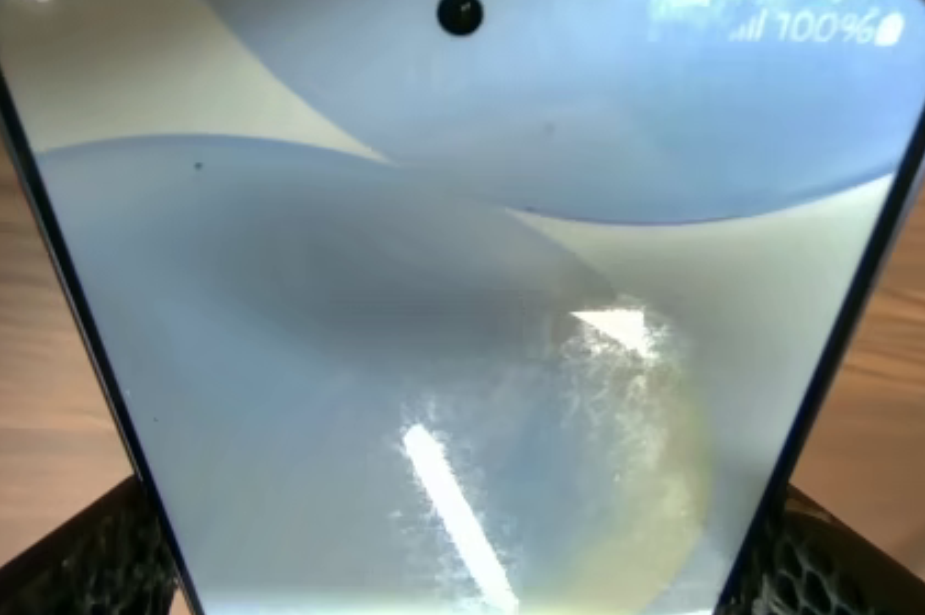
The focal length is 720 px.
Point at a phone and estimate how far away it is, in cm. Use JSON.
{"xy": [473, 176], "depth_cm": 6.1}
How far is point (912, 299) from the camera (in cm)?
27.2
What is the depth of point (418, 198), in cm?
6.2
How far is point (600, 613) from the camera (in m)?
0.10
